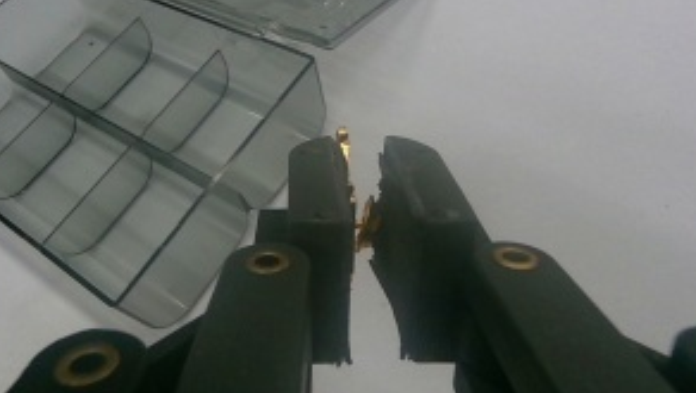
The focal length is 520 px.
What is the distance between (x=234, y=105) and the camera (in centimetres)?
26.1

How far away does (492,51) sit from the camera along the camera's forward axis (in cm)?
25.8

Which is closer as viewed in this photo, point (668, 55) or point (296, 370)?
point (296, 370)

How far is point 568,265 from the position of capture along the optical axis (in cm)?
20.2

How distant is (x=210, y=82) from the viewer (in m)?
0.25

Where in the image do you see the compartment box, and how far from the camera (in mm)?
(163,258), 179 mm

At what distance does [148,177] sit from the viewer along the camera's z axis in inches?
9.63

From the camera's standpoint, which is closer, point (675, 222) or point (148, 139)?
point (675, 222)

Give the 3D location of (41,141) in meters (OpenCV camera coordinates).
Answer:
(-0.155, -0.028, 0.252)

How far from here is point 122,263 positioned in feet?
0.74

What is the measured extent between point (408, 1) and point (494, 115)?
0.292ft

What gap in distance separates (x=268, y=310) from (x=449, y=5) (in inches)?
9.88

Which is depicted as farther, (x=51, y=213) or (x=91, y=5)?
(x=91, y=5)

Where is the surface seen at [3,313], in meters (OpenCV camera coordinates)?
(-0.154, 0.052, 0.223)

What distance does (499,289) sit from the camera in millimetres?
69

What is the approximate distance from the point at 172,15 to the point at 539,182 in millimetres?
185

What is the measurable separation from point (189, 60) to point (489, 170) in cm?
16.7

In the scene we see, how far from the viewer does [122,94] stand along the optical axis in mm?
278
